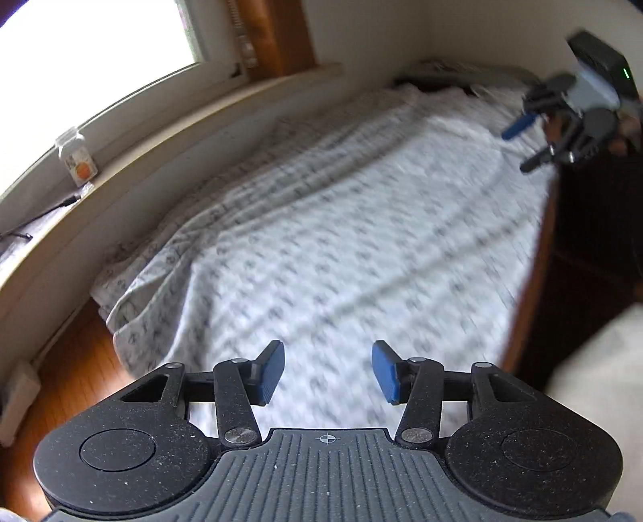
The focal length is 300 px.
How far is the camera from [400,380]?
0.320 feet

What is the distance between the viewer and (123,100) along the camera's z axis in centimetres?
32.4

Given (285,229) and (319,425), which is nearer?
(319,425)

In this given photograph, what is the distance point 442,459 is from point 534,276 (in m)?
0.219

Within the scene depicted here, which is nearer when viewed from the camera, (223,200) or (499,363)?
(499,363)

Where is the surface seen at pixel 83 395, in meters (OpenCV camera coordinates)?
(-0.240, 0.120, 0.203)

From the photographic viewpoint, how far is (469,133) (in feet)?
1.224

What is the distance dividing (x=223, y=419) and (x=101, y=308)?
28.6 centimetres

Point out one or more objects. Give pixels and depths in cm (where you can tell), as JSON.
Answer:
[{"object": "wooden table", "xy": [535, 288], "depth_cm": 20.7}, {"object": "patterned white cloth", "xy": [341, 241], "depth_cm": 27.1}, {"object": "window sill", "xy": [168, 133]}]

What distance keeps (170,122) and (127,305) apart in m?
0.310

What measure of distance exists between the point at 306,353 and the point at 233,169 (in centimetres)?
29.6

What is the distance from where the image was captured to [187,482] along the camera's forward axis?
43mm

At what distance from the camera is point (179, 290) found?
0.259 metres

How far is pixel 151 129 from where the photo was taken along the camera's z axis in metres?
0.381

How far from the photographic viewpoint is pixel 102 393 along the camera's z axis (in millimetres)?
202

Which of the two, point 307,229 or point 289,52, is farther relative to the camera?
point 289,52

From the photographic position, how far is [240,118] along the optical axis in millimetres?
367

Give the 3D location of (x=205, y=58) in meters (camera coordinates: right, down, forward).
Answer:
(-0.217, -0.376, 0.395)
